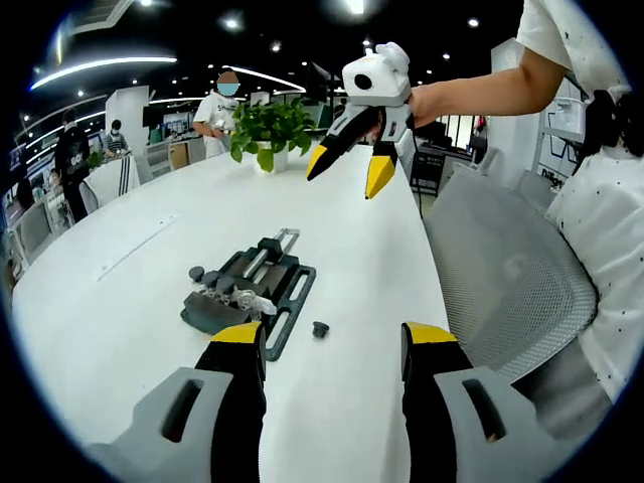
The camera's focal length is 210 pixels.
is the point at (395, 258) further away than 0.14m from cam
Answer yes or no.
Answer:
yes
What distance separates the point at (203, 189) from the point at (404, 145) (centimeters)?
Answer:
66.6cm
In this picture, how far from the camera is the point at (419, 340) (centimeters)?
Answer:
8.4cm
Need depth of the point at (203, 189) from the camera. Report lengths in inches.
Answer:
24.9in
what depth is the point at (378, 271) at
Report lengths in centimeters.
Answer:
31.7cm
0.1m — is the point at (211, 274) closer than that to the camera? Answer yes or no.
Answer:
no
